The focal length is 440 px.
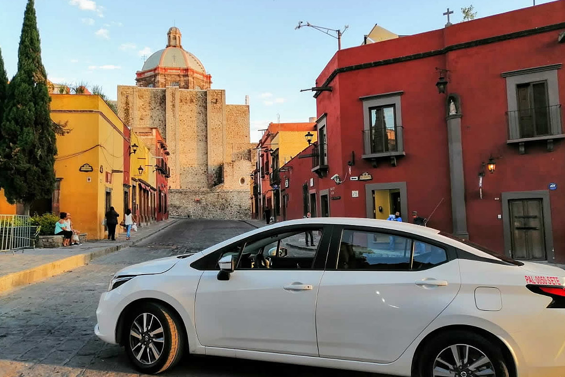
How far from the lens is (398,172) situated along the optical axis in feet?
49.3

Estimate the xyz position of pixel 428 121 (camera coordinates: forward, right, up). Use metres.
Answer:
(14.56, 4.83, 2.20)

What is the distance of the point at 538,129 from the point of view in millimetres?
12650

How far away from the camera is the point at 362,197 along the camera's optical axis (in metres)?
15.7

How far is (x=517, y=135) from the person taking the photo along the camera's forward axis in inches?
505

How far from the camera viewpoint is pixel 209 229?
29195mm

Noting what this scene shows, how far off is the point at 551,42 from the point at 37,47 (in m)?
17.5

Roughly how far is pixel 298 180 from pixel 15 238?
16579 mm

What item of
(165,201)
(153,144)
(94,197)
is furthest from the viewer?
(165,201)

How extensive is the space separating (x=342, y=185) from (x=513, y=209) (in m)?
5.61

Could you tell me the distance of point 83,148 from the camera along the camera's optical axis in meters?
18.5

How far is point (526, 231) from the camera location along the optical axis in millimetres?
12694

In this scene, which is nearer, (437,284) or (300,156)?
(437,284)

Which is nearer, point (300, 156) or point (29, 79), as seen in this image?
point (29, 79)

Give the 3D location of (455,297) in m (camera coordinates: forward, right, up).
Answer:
(3.19, 1.25, -0.79)

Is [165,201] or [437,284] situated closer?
[437,284]

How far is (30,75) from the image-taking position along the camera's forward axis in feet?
54.2

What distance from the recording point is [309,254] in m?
3.87

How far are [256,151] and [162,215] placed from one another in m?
15.3

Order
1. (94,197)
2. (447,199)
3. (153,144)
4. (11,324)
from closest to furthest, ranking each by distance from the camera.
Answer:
(11,324) < (447,199) < (94,197) < (153,144)

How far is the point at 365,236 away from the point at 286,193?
92.1 ft

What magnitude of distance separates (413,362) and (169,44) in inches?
3286

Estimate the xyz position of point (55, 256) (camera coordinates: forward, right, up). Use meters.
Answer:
(11.87, -6.09, -1.83)
